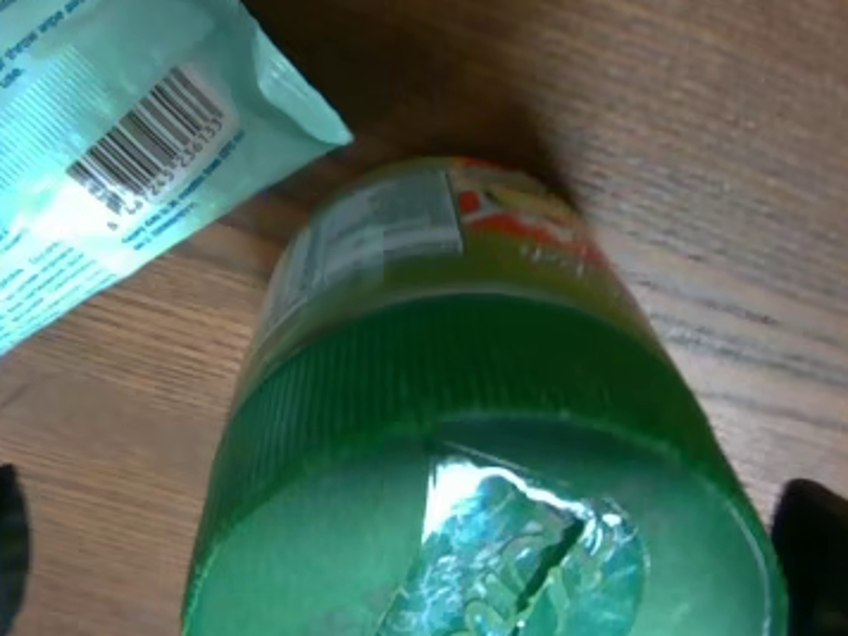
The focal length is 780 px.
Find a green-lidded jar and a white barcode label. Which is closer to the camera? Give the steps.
Green-lidded jar: pixel (482, 513), depth ≈ 7.5 cm
White barcode label: pixel (170, 134), depth ≈ 12.0 cm
Depths: 7.5 < 12.0
Answer: green-lidded jar
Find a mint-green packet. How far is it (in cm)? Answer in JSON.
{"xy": [20, 98], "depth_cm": 11.1}
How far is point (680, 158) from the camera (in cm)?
14.8
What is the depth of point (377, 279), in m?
0.10
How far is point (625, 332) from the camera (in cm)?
9.2
